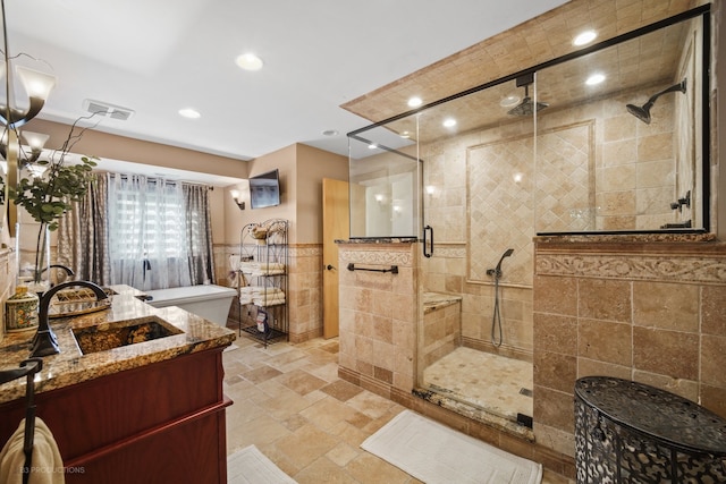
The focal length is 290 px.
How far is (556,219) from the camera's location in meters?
1.78

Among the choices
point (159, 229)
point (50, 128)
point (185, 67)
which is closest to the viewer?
point (185, 67)

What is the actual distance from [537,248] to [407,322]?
3.56 ft

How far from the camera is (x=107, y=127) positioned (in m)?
3.04

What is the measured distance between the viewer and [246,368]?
2949mm

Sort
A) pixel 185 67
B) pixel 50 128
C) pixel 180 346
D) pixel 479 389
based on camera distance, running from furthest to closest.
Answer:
1. pixel 50 128
2. pixel 479 389
3. pixel 185 67
4. pixel 180 346

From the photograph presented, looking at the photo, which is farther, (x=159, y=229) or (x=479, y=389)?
(x=159, y=229)

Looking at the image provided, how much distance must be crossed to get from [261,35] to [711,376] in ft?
9.33

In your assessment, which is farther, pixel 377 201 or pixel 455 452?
pixel 377 201

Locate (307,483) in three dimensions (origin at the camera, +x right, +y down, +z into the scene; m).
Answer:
(-0.30, 1.32, 1.57)

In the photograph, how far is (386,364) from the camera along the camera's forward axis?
242 cm

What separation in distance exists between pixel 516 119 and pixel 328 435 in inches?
123

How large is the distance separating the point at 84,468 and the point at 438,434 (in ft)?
5.99

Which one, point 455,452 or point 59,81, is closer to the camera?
point 455,452

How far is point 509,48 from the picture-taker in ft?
5.98

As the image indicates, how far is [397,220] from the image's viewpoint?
299 cm

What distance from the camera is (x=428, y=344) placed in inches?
112

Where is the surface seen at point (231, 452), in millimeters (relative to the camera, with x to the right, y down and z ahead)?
(-815, 1312, 1792)

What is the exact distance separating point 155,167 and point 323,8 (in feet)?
10.4

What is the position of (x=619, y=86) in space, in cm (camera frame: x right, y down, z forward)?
(165, -100, 185)

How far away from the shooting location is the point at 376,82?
2.25 m

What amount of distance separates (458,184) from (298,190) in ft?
6.40

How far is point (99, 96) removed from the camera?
94.6 inches
